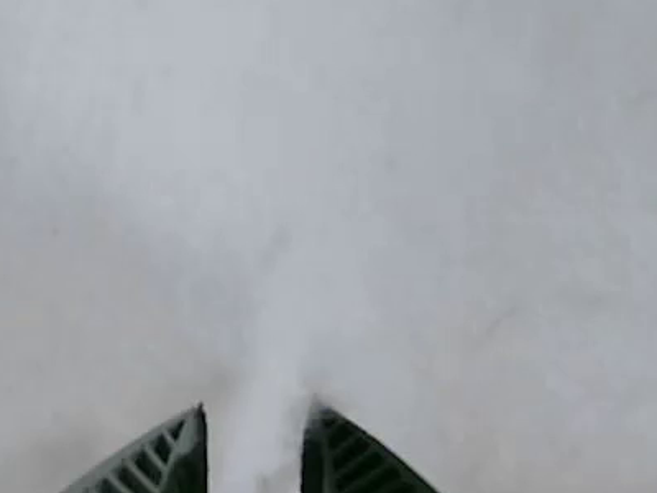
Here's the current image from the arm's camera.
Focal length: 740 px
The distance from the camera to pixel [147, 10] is 15 centimetres.
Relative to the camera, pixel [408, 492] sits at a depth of 10 centimetres.
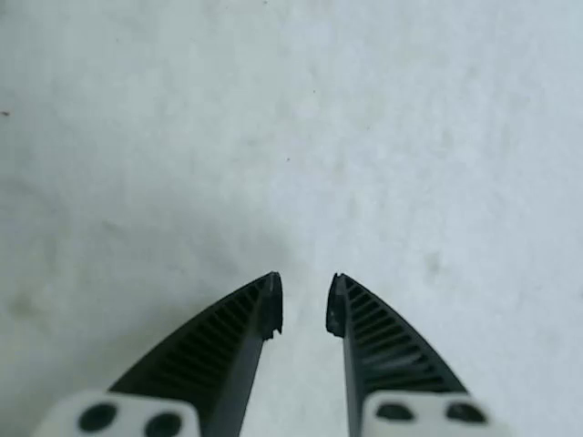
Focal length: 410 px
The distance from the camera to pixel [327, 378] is 18 centimetres.
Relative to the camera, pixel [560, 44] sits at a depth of 22 centimetres.
